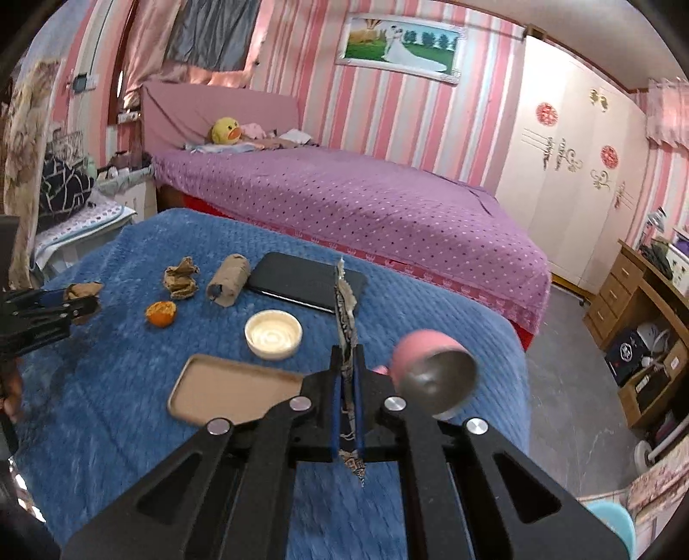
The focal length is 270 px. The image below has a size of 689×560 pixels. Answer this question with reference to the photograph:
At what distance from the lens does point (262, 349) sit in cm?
25.7

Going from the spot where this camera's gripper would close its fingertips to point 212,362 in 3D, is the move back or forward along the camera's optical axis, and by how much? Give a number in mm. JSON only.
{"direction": "forward", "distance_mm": 108}

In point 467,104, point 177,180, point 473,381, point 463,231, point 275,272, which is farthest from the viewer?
point 467,104

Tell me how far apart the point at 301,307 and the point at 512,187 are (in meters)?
2.221

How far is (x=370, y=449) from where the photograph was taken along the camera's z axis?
64mm

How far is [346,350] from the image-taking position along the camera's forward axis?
112 mm

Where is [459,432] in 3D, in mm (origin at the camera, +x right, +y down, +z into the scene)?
(36, 47, 68)

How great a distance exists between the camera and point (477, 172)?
2363 mm

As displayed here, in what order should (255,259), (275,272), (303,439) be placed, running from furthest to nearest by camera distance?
(255,259)
(275,272)
(303,439)

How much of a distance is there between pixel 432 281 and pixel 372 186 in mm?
484

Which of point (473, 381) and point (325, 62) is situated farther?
point (325, 62)

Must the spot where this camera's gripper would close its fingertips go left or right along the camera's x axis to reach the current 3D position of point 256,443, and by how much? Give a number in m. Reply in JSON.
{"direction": "left", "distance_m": 0.025}

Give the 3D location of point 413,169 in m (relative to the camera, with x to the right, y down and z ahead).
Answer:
(0.629, -1.053, 2.241)

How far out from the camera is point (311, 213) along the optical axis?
3.265 feet

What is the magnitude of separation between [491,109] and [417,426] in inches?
118.89

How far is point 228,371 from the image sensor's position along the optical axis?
0.774 feet

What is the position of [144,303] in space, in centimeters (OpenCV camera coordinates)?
(-27.0, 2.7, 28.0)

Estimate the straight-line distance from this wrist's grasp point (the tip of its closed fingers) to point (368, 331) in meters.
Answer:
0.200

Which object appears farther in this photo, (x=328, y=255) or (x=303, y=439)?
(x=328, y=255)

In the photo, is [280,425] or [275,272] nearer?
[280,425]

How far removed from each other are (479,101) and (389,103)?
973 millimetres

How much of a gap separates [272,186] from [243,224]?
604 millimetres

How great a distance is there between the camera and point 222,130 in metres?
1.557

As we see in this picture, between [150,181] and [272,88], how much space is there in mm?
1833

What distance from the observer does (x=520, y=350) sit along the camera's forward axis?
349 mm

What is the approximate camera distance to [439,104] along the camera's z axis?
2.153 metres

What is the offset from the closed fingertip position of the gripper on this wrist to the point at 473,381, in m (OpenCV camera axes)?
(0.118, 0.055, 0.085)
